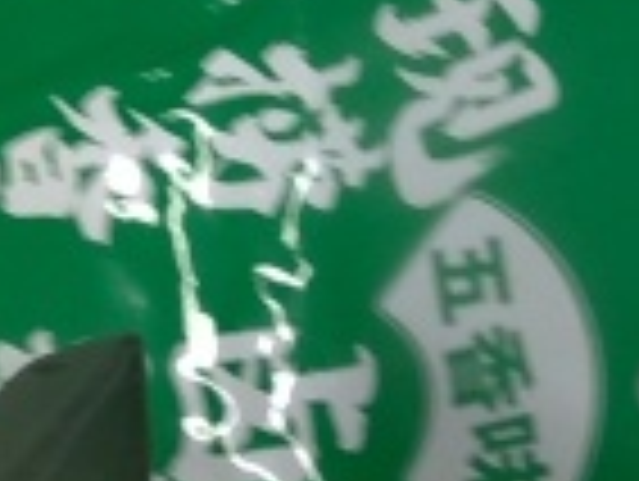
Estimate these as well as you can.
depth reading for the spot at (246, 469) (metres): 0.11
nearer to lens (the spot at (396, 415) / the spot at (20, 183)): spot at (396, 415)
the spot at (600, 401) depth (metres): 0.10
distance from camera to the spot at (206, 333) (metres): 0.12
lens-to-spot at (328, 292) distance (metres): 0.12
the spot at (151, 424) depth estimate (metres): 0.12
